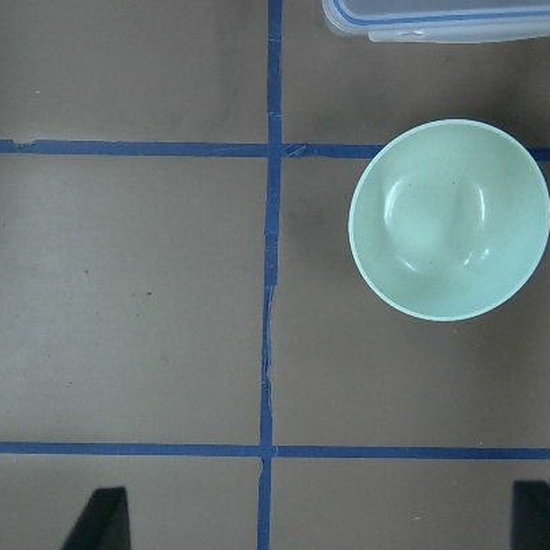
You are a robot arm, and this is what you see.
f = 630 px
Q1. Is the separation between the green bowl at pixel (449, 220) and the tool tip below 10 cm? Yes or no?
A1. No.

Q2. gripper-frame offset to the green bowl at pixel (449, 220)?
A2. Right 12.1 cm, up 6.1 cm, forward 32.0 cm.

